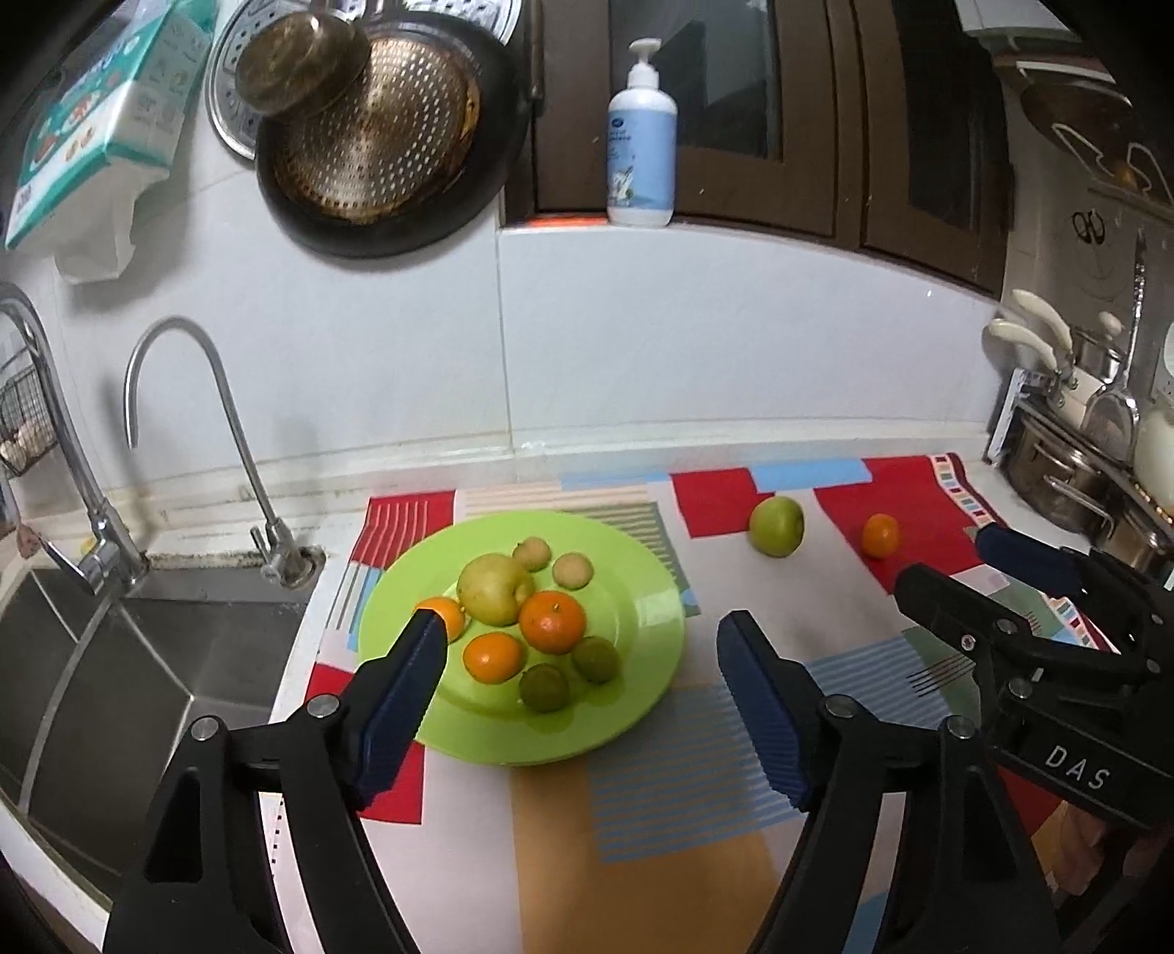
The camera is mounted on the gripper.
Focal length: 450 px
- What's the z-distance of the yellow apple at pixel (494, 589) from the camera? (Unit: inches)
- 10.9 in
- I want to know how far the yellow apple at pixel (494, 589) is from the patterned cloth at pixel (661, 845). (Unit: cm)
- 18.2 cm
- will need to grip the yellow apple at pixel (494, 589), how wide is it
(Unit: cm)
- 4.5 cm
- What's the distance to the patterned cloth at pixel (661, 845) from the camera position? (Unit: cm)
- 17.6 cm
